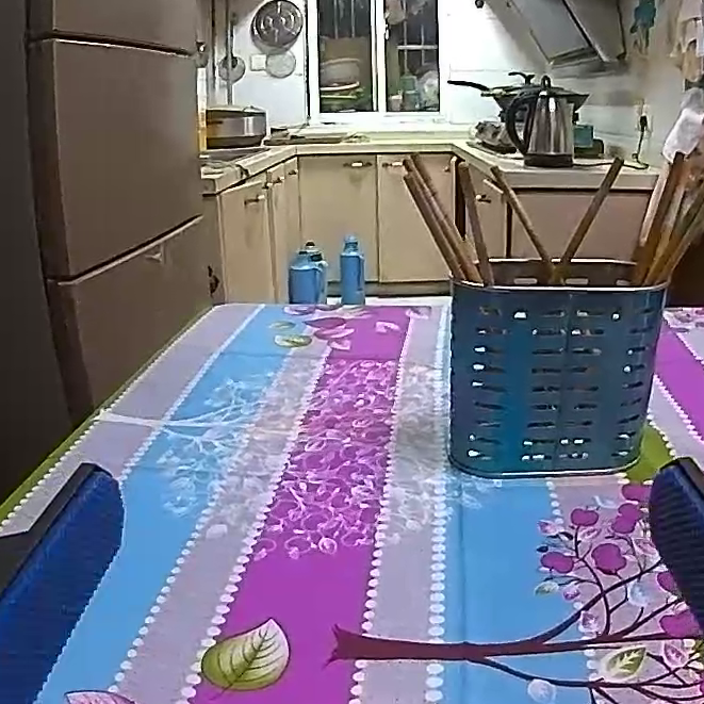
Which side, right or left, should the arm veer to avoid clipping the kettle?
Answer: left
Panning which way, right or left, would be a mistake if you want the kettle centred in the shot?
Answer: left
